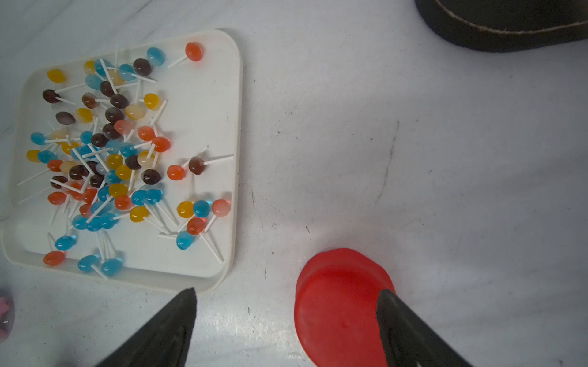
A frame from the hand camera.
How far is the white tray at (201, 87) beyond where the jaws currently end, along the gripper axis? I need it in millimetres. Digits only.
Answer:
154
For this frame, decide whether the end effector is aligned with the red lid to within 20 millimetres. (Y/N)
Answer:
N.
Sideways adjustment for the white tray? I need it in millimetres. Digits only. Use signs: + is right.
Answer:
-84
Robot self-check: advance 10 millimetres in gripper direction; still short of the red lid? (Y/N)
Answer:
Y.
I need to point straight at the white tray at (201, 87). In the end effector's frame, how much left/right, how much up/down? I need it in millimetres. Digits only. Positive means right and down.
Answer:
(-84, -77)
